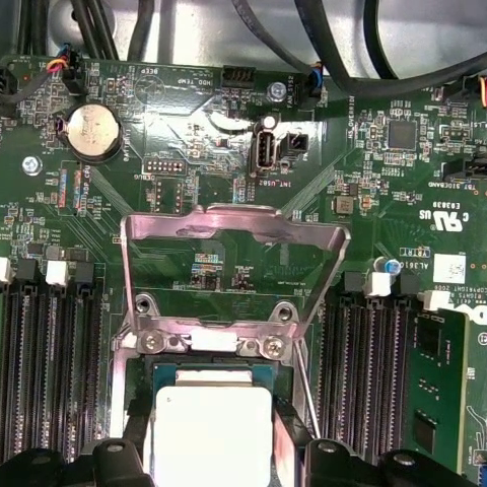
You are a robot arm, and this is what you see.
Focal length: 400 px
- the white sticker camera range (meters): 0.161
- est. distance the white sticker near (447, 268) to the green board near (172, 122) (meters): 0.125
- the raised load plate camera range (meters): 0.159
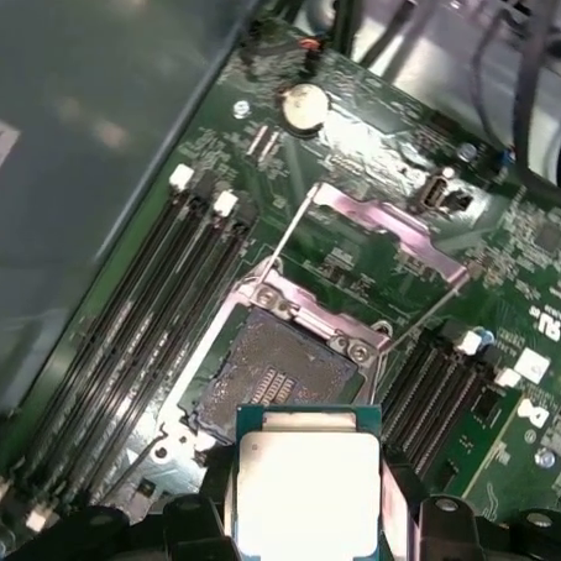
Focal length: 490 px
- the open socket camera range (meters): 0.212
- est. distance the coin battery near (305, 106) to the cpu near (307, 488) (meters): 0.149
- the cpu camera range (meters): 0.148
